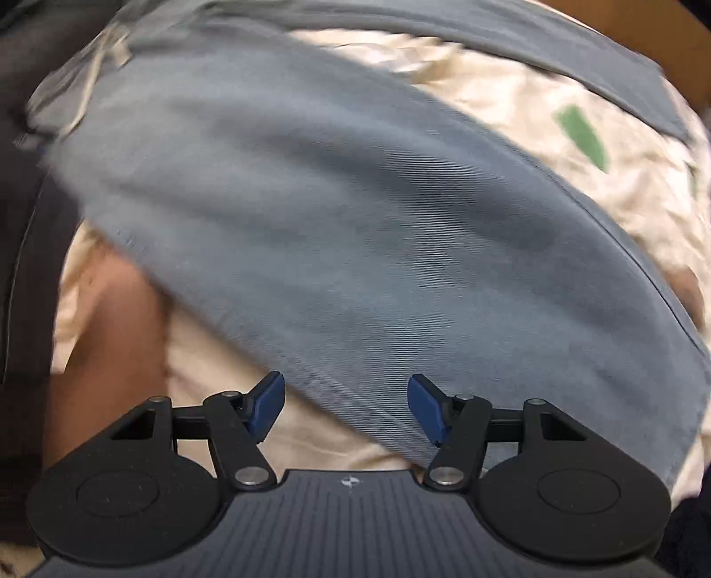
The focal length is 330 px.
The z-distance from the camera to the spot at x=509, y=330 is 17.8 centimeters.
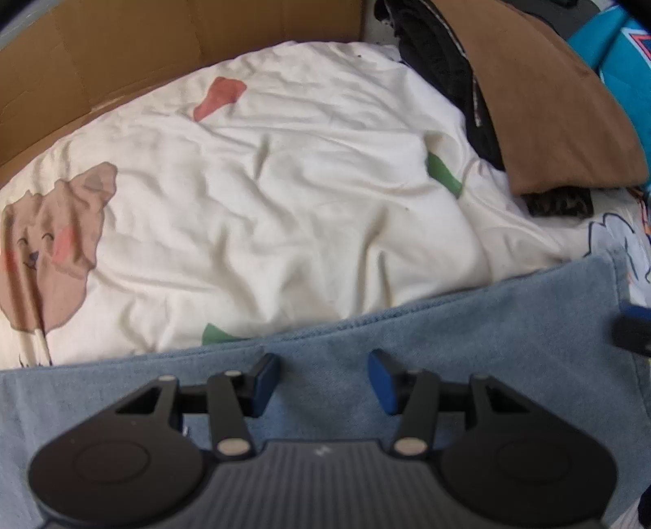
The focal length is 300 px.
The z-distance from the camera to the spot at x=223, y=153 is 22.1 centimeters.
